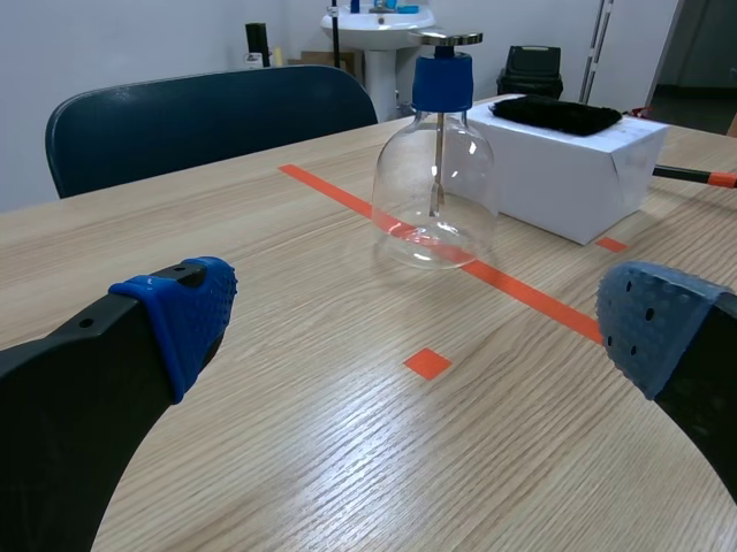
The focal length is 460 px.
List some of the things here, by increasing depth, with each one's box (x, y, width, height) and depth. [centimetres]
1. clear pump bottle: [372, 30, 125, 238], 30.5 cm
2. white box: [469, 101, 199, 143], 35.7 cm
3. black brush: [491, 95, 131, 42], 37.8 cm
4. dark blue chair: [46, 66, 331, 132], 49.0 cm
5. white sink: [321, 5, 114, 117], 202.5 cm
6. black bin: [497, 46, 66, 53], 216.1 cm
7. cardboard box: [288, 51, 75, 33], 237.5 cm

